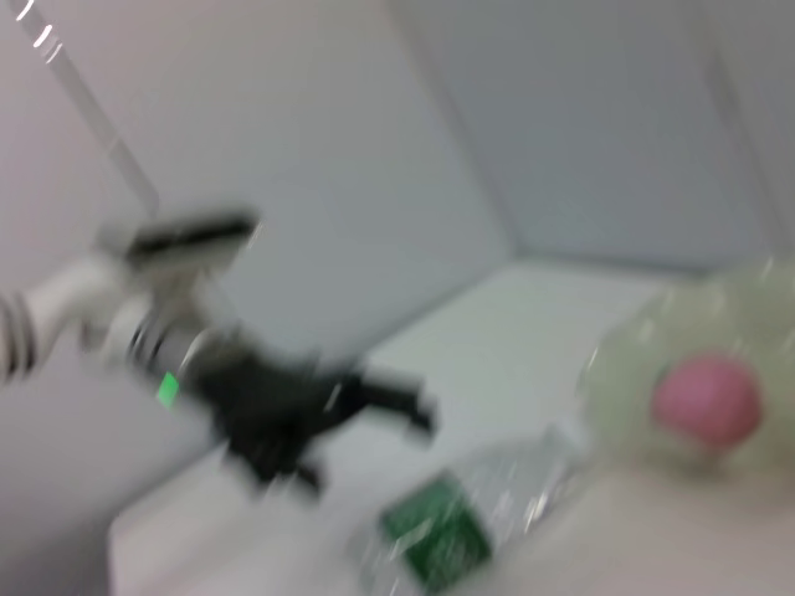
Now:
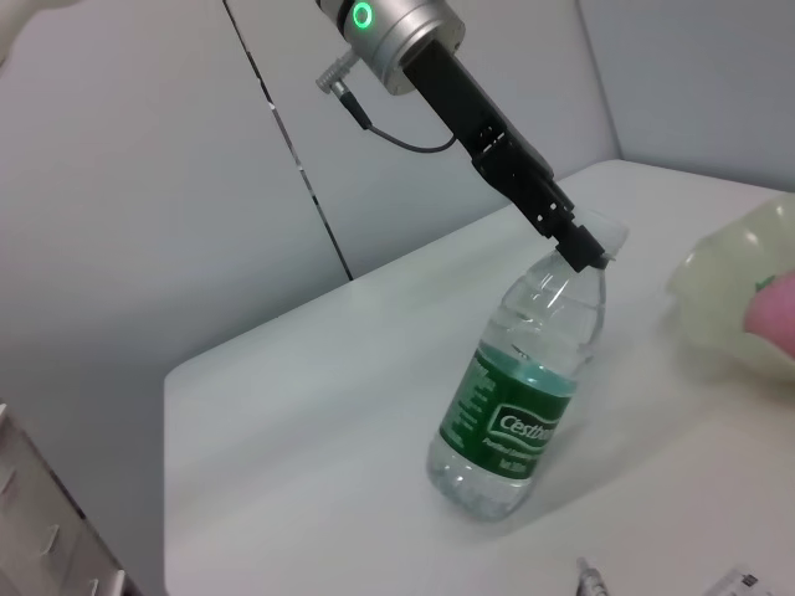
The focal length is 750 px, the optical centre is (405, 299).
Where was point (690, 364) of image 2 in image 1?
[610, 456]
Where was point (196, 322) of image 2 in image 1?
[134, 468]
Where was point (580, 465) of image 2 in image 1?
[521, 573]
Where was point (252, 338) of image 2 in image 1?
[193, 477]
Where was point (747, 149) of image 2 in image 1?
[637, 239]
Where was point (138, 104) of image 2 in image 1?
[57, 262]
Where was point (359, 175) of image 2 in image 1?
[284, 300]
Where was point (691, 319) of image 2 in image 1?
[602, 415]
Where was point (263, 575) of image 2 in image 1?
out of view
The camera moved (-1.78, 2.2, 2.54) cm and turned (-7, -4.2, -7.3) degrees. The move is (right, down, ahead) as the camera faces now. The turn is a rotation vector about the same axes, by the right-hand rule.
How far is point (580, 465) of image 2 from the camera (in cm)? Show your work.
Match in image 1: (521, 573)
Lens distortion: small
With the camera's turn undone = (521, 573) rotated by (7, 4.2, 7.3) degrees = (543, 491)
Shift in x = 543 - 580 = -37 px
Pixels from centre = 543 - 405 = 138 px
Depth = (focal length × move right - pixels from centre × move ahead) / shift = (750 × (-1.78) - 138 × 2.54) / (-37) = (-1335 - 350.52) / (-37) = -1685.52 / (-37) = 45.6 cm
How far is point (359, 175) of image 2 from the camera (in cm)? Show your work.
Match in image 1: (284, 300)
Lens distortion: small
With the camera's turn undone = (284, 300) rotated by (7, 4.2, 7.3) degrees = (346, 197)
Shift in y = 197 - 175 = 22 px
Pixels from centre = 197 - 299 = -102 px
Depth = (focal length × move down - pixels from centre × move ahead) / shift = (750 × 2.2 - (-102) × 2.54) / 22 = (1650 - (-259.08)) / 22 = 1909.08 / 22 = 86.8 cm
